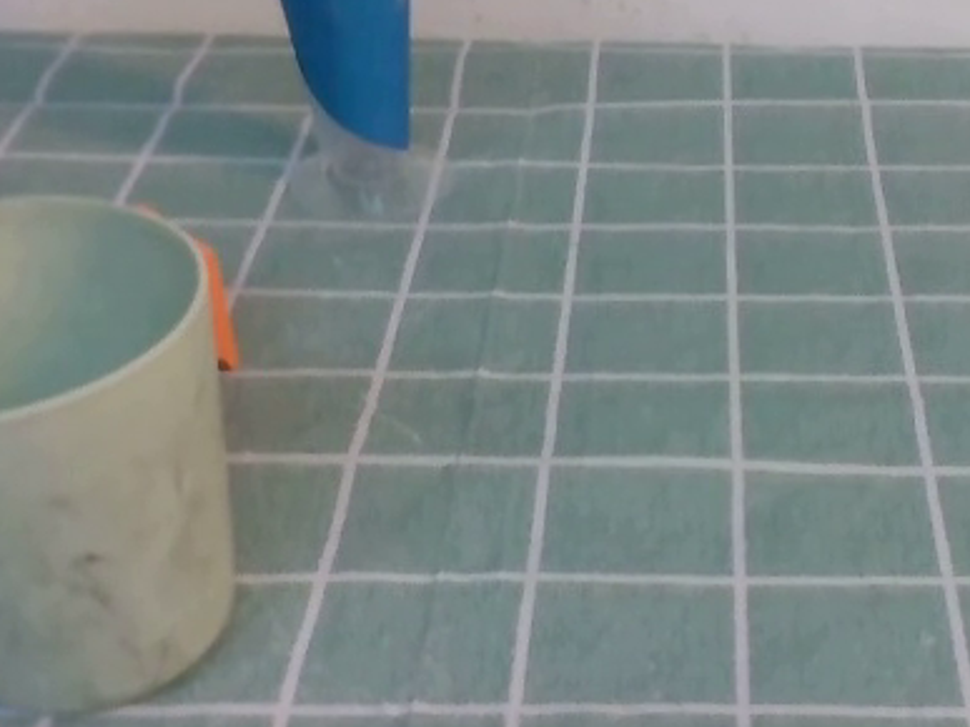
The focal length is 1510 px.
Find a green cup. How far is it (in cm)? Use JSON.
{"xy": [48, 447], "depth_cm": 26.3}
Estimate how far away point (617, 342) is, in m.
0.426
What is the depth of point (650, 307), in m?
0.440
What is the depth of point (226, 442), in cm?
38.8
